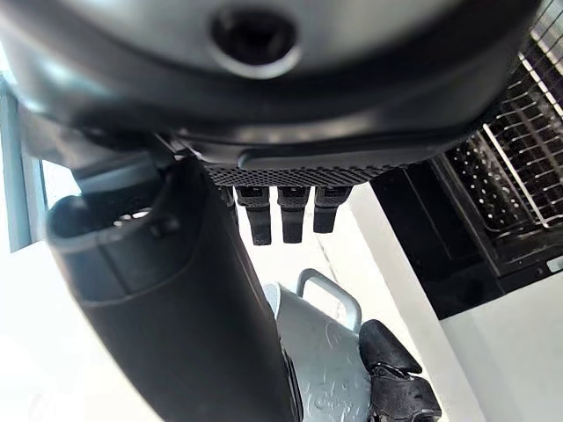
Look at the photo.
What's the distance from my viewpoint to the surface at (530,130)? About 41.1 centimeters
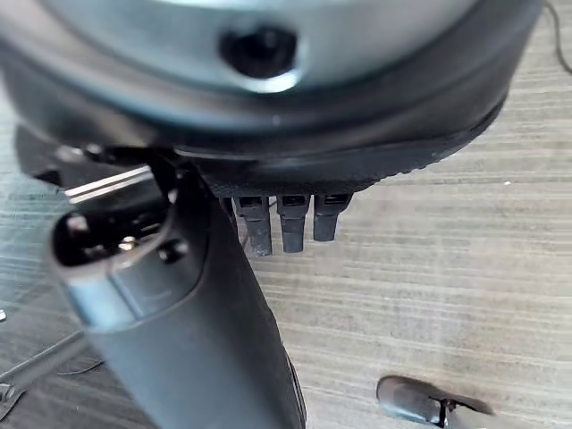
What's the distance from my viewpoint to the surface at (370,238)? About 65.9 centimeters
